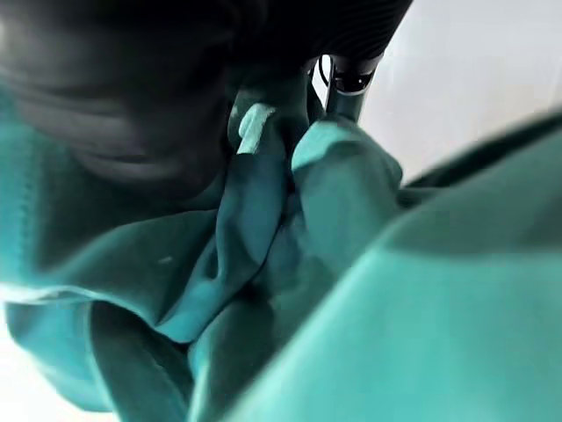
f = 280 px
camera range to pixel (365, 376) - 4.8 cm.
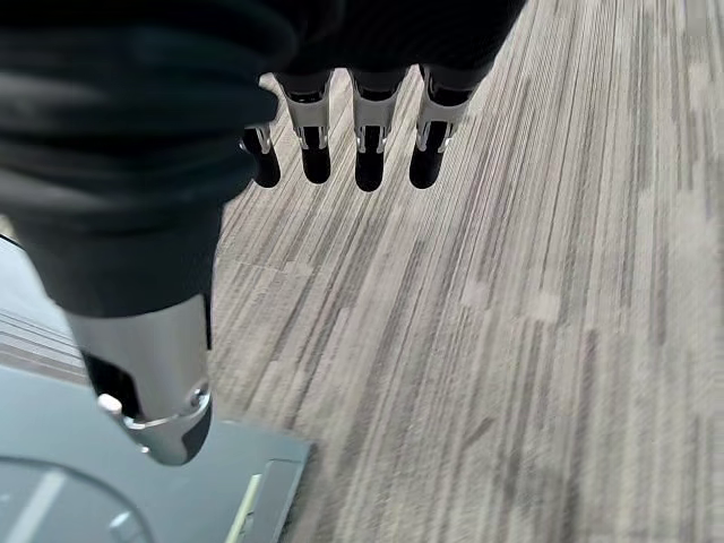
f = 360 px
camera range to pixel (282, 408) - 53.9 cm.
